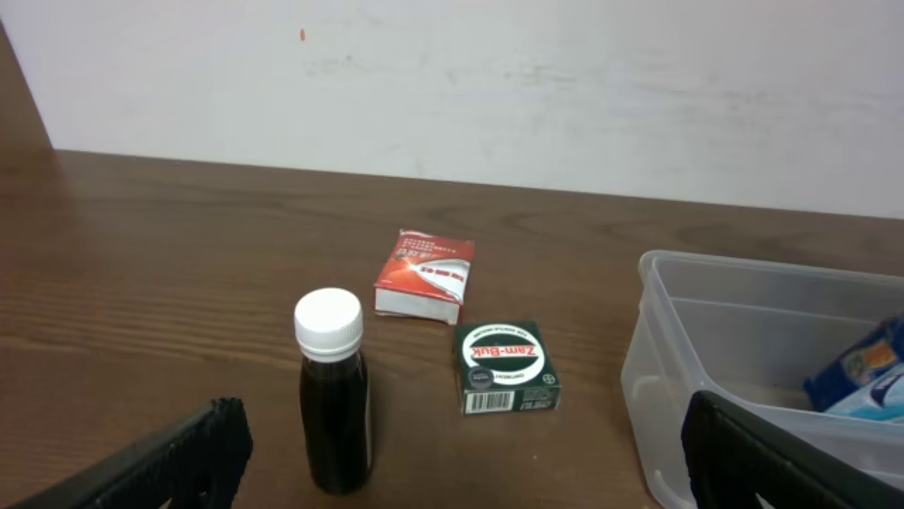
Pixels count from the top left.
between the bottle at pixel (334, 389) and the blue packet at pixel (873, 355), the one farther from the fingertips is the blue packet.
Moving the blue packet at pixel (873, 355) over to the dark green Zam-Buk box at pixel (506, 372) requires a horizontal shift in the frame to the left.
